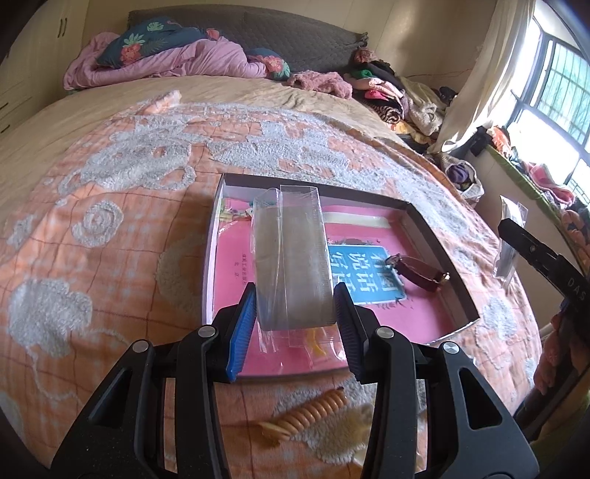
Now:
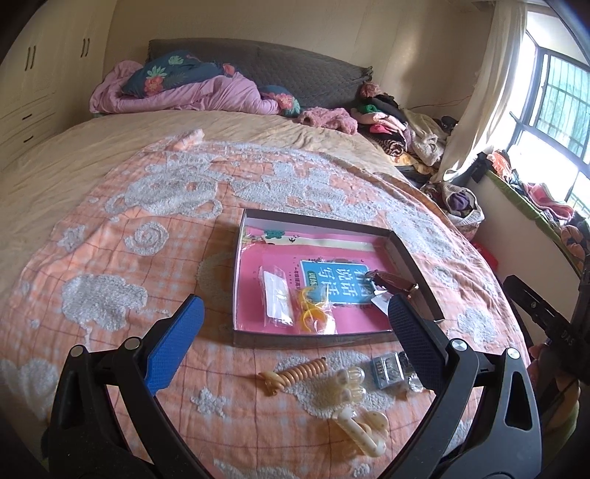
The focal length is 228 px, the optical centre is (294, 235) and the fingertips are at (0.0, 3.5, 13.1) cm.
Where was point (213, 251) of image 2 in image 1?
[179, 234]
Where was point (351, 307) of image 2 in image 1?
[371, 307]
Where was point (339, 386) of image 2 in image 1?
[364, 425]
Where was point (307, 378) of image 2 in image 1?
[320, 419]
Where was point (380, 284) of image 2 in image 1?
[403, 273]
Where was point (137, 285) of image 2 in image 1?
[82, 293]
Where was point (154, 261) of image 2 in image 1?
[104, 255]
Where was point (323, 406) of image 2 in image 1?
[342, 449]
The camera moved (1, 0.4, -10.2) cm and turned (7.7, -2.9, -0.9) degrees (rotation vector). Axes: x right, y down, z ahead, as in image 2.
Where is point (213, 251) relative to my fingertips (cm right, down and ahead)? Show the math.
Match in image 1: (179, 234)
Lens distortion: too large to triangulate
Depth by eye ≈ 33.1 cm
Right of the camera ≈ -12.3 cm
Down from the camera ≈ 2.4 cm
Offset = (right, down, depth) - fingertips = (-12.3, 2.4, 33.1) - (0.0, 3.5, 13.1) = (-12.3, -1.1, 20.0) cm
Between the fingers? no
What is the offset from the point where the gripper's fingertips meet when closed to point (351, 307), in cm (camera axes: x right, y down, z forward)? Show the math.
Match in image 1: (371, 307)
Lens distortion: small
Corrected for the turn = (371, 307) rotated by (-7.7, 2.9, 0.9) degrees = (387, 346)
Parallax in y = 346 - 307 = 39 px
Pixels from centre = 346 - 235 = 111 px
Depth = (focal length · move down - pixels from centre · move ahead) / parallax = (228 · 0.4 - 111 · (-10.2)) / 39 = (91.2 - (-1132.2)) / 39 = 1223.4 / 39 = 31.4 cm
Right of the camera ≈ 8.3 cm
Down from the camera ≈ 10.5 cm
Offset = (right, down, depth) - fingertips = (8.3, 10.5, 31.4) - (0.0, 3.5, 13.1) = (8.3, 7.0, 18.3) cm
Between the fingers? no
